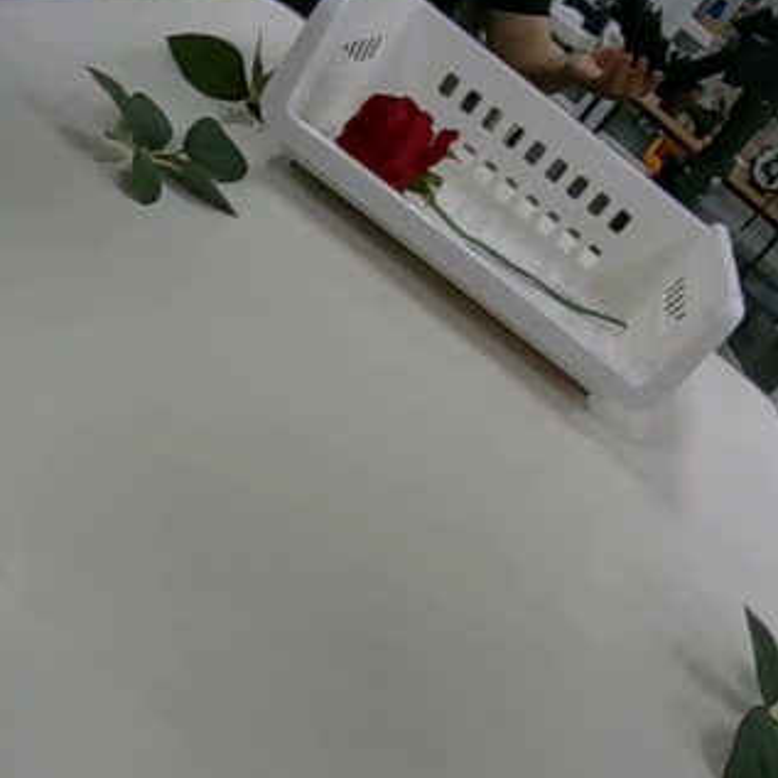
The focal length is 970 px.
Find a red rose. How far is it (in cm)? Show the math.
Location: (401, 146)
Edges: (360, 110), (432, 165)
Size in the image = √((432 - 360)² + (165 - 110)²) = 91 px
True size ≈ 6.8 cm
Distance = focal length · true size / size in the image = 970 · 6.8 / 91 = 72.5 cm
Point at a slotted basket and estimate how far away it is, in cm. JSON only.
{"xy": [516, 173], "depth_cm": 89.3}
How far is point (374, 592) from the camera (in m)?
0.431
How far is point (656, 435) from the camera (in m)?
0.765
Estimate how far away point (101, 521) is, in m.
0.368
